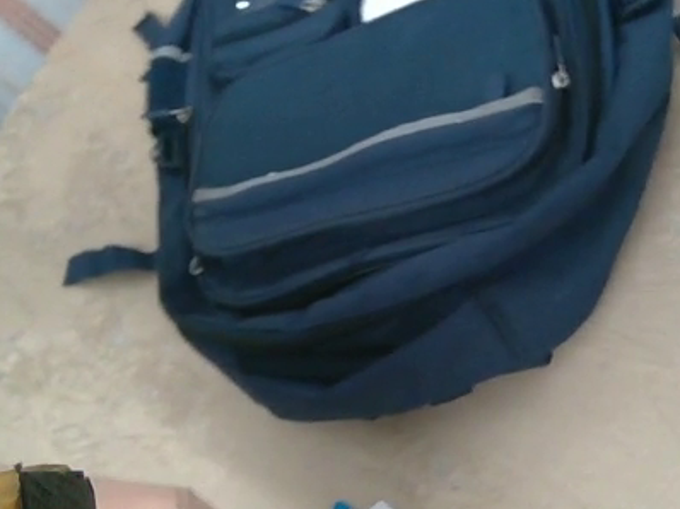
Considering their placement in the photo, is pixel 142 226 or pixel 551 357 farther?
pixel 142 226

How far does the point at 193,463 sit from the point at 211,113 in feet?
0.78

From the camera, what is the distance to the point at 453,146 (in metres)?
0.35

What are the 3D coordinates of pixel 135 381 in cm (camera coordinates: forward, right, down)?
(50.1, -14.5, 9.2)

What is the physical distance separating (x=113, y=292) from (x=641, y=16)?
430 millimetres

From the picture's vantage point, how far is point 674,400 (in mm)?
315

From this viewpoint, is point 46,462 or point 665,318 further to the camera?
point 46,462

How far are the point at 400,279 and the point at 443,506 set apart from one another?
126 mm

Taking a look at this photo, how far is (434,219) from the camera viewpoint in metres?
0.34

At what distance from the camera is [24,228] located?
654 mm

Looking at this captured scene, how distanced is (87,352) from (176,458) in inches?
5.28

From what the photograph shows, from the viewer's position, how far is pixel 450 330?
0.33m

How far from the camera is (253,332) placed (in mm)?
368

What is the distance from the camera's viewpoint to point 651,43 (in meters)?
0.35

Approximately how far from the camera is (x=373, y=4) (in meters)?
0.45

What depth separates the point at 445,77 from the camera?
384 mm

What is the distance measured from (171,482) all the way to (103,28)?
51.0 centimetres

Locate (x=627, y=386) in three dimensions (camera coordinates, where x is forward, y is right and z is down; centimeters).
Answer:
(32.9, 14.7, 6.8)

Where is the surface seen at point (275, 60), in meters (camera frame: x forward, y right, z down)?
(0.475, -0.043, -0.135)

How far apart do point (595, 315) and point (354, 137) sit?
17.0 centimetres

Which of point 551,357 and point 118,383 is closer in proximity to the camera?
point 551,357
